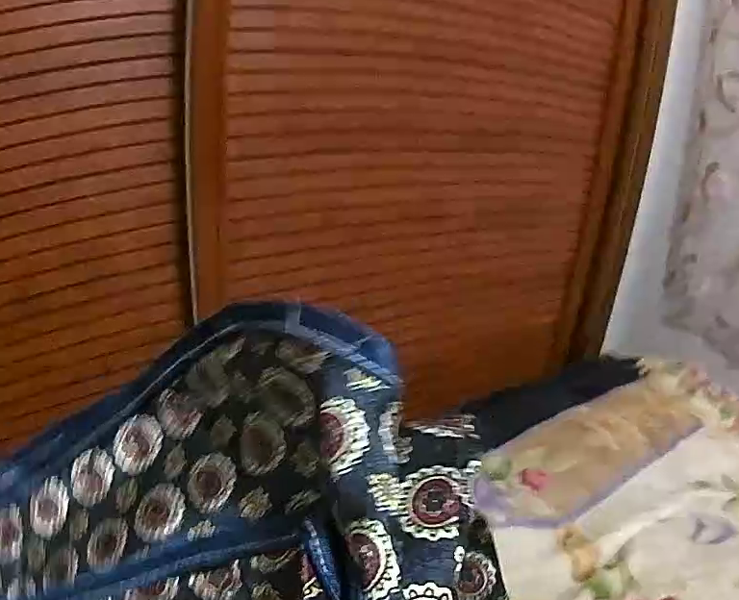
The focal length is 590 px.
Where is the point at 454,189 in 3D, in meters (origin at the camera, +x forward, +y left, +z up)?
(0.862, -0.120, 0.163)

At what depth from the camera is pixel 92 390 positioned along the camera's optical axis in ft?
2.308

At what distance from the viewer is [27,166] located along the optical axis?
57.0 centimetres

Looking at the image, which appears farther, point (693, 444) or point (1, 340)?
point (693, 444)

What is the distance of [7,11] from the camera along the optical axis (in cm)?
49.4

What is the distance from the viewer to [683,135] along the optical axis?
162.6cm

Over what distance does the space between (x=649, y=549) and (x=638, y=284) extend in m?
1.363

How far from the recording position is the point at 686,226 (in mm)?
1665

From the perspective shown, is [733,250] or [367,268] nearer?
[367,268]

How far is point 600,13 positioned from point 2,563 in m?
1.028

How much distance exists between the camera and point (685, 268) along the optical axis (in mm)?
1686

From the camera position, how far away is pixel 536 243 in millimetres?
995

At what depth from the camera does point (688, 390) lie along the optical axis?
1.035m

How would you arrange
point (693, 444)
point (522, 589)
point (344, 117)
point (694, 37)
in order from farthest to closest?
point (694, 37) → point (693, 444) → point (344, 117) → point (522, 589)

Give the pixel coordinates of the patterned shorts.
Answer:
[129,524]

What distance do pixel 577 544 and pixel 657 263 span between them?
4.531 feet

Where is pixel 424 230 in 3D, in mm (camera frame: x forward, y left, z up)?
(861, -78, 102)

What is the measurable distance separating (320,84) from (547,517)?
1.937ft
